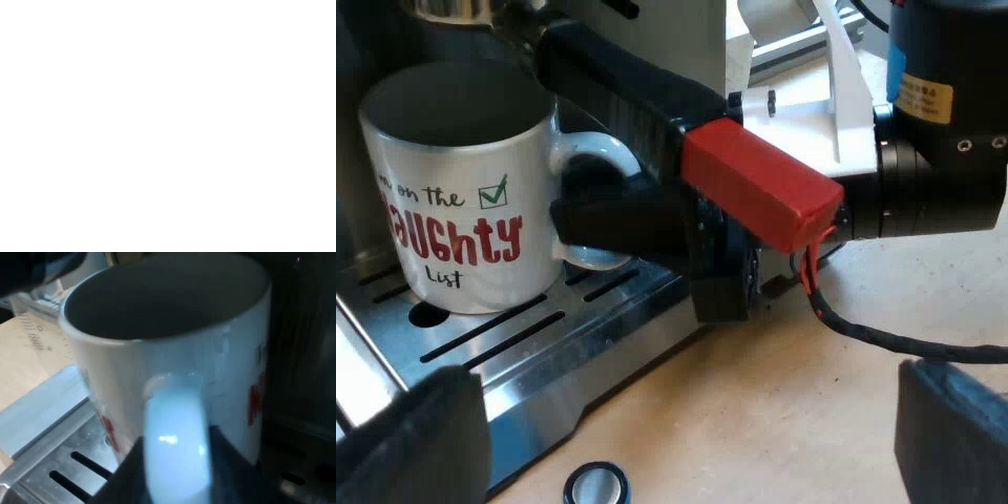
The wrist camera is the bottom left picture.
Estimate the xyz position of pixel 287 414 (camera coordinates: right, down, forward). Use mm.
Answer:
(65, 18, 184)

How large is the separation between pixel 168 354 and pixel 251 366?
36 millimetres

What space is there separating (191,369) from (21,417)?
0.586 feet

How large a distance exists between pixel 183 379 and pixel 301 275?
0.07 metres

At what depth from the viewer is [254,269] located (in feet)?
0.43

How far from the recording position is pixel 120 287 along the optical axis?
0.15 meters

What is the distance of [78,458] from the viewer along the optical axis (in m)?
0.19

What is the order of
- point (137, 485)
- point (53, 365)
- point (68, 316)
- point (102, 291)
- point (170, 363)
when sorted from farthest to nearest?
point (53, 365) → point (102, 291) → point (68, 316) → point (170, 363) → point (137, 485)

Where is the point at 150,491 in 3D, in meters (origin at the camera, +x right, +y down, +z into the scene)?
(-0.006, 0.027, 0.081)

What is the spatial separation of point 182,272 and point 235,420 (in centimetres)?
7.5

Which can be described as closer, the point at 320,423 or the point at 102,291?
the point at 102,291

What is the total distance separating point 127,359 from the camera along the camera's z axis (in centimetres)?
10.0

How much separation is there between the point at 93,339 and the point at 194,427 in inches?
1.68

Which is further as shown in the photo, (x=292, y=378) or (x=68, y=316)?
(x=292, y=378)

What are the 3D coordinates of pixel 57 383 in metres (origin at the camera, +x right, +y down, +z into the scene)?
(-0.094, -0.001, 0.263)

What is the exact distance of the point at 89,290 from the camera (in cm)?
14.3

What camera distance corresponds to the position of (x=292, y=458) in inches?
6.56

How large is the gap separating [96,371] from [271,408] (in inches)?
4.56

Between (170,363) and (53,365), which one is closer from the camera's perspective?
(170,363)

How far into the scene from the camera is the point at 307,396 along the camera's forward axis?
170mm

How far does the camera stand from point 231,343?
0.10 m

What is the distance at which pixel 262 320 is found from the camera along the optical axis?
112 millimetres

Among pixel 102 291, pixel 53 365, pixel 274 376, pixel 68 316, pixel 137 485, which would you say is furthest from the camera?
pixel 53 365
